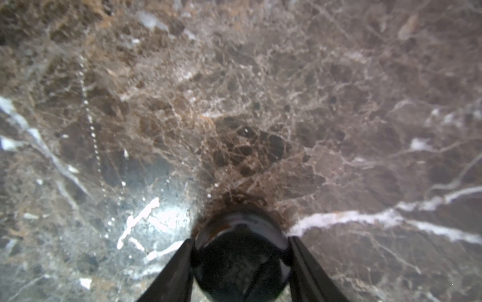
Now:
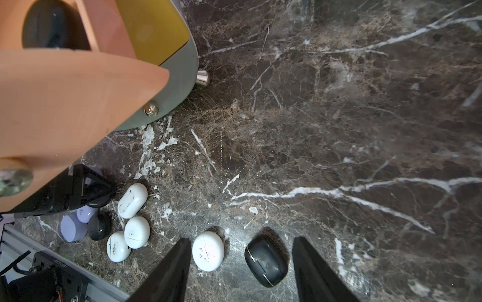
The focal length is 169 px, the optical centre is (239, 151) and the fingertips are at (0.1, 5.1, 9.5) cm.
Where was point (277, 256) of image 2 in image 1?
out of view
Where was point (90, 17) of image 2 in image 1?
out of view
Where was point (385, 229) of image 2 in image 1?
[466, 272]
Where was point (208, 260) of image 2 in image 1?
out of view
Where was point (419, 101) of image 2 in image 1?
out of view
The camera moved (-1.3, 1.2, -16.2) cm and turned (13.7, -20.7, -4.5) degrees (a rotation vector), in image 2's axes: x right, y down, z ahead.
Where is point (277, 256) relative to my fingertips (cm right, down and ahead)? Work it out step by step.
Same point in image 1: out of view, so can't triangulate
Depth ~ 21.2 cm
Right of the camera ~ 4.8 cm
Down from the camera ~ 12.2 cm
Offset = (right, down, depth) - fingertips = (4.8, 12.2, 21.2) - (0.1, 5.1, 9.5) = (4.7, 7.1, 11.7) cm
Between the fingers? no
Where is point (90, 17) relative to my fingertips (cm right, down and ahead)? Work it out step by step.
Same point in image 1: out of view, so can't triangulate
Depth ~ 8.7 cm
Right of the camera ~ -7.7 cm
Down from the camera ~ -6.4 cm
Offset = (right, down, depth) - fingertips = (-7.7, -6.4, 8.7) - (0.1, 5.1, 9.5) = (-7.8, -11.5, -0.8) cm
Between the fingers? no
